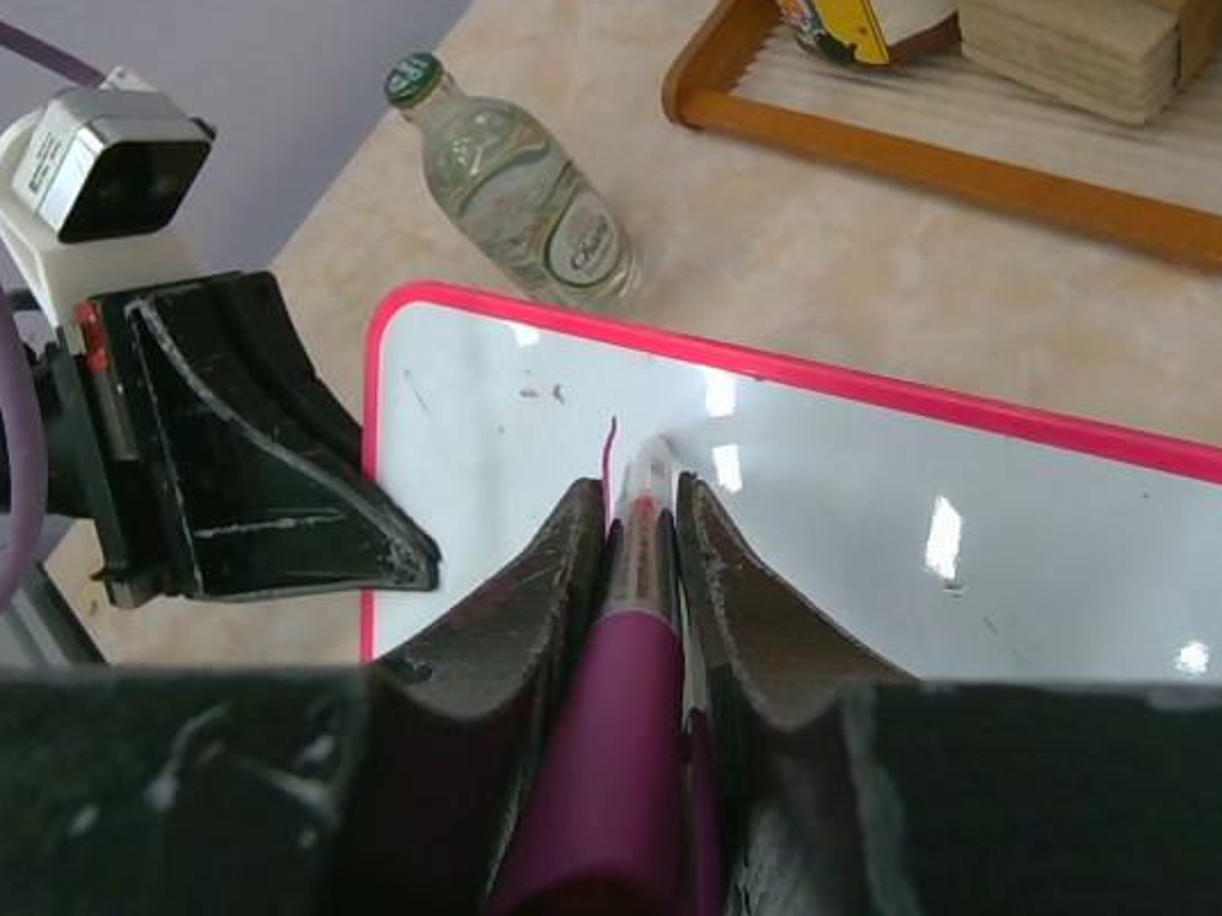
The true width of the small bottle at (503, 181) is 62 mm.
The image puts the whiteboard at a depth of 179 mm.
By my estimate, the magenta marker is 63 mm from the camera.
